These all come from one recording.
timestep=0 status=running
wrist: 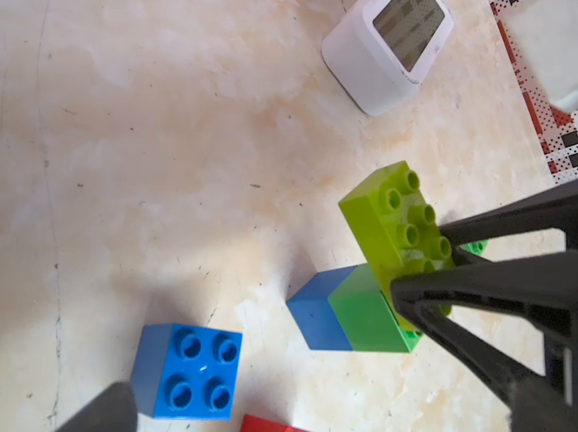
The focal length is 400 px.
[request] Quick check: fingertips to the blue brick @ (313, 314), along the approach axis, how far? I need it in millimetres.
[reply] About 106 millimetres
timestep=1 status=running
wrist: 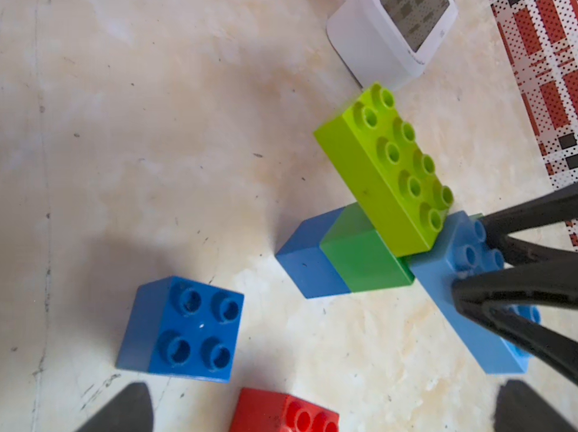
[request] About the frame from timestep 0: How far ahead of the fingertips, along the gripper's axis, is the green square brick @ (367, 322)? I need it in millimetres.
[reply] About 83 millimetres
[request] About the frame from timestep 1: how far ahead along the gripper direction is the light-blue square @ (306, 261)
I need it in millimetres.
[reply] About 108 millimetres
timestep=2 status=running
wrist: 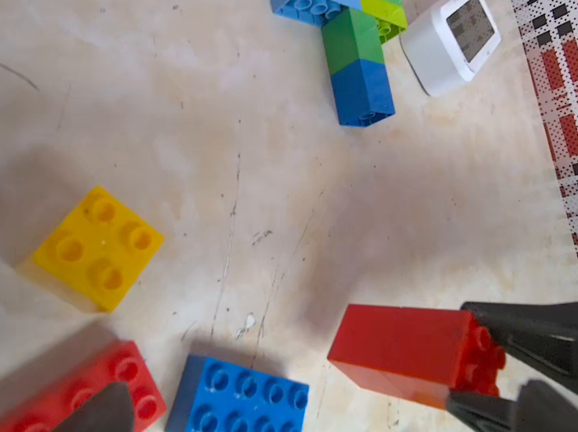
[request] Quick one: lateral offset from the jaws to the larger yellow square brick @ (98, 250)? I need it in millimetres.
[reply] Left by 79 millimetres
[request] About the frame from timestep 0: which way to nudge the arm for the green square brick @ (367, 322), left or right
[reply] Right
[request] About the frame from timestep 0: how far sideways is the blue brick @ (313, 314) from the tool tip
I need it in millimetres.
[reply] Left by 5 millimetres
